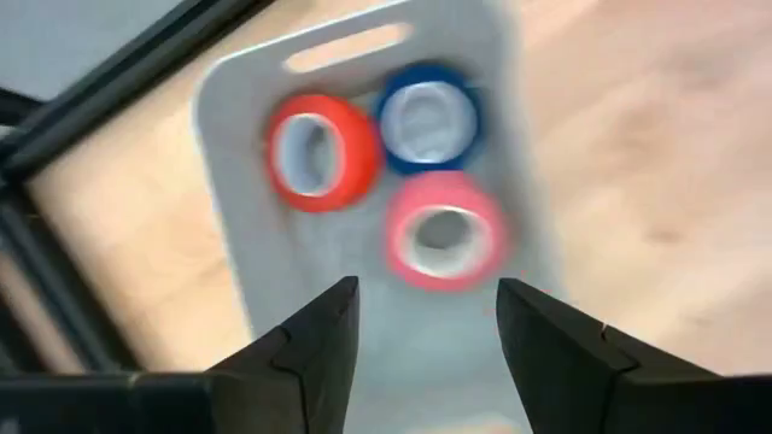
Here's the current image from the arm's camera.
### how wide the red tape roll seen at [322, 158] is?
6.0 centimetres

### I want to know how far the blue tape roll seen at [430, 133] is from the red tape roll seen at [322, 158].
6.6 centimetres

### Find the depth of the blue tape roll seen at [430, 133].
21.0 centimetres

